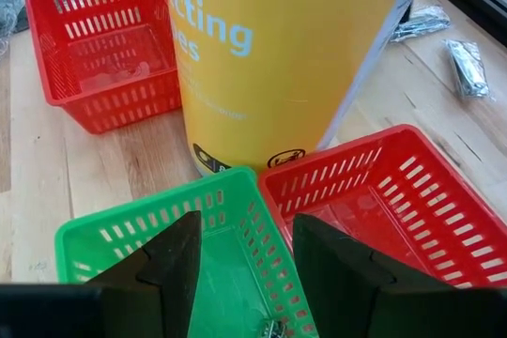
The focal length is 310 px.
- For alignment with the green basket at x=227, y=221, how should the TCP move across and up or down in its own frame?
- 0.4 cm left and 5.3 cm down
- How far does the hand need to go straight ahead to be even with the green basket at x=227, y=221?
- Around 9.1 cm
